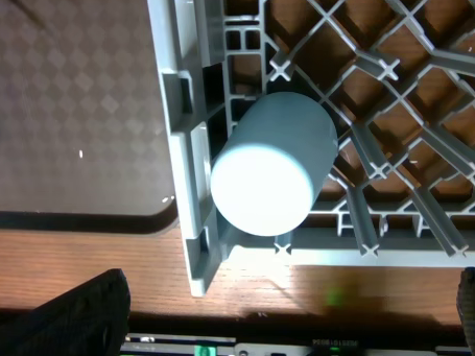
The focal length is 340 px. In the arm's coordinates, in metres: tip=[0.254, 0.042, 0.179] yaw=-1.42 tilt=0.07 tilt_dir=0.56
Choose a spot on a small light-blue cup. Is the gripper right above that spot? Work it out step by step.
Small light-blue cup: at (267, 169)
Spot straight below the gripper: (291, 182)
Error right in the image ~ -0.012 m
Error up in the image ~ 0.006 m
Image right, in the arm's axes = (cos(yaw), sin(yaw)) = (cos(-1.42), sin(-1.42)) = (0.150, -0.989)
Image up, in the arm's axes = (-sin(yaw), cos(yaw)) = (0.989, 0.150)
Move = error right * image right + error up * image up = -0.012 * (0.150, -0.989) + 0.006 * (0.989, 0.150) = (0.004, 0.013) m
New position = tip + move = (0.254, 0.042) + (0.004, 0.013) = (0.258, 0.055) m
Length of the move = sqrt(0.004**2 + 0.013**2) = 0.014 m
Lined up (within 0.02 m)? 0.014 < 0.02, so yes
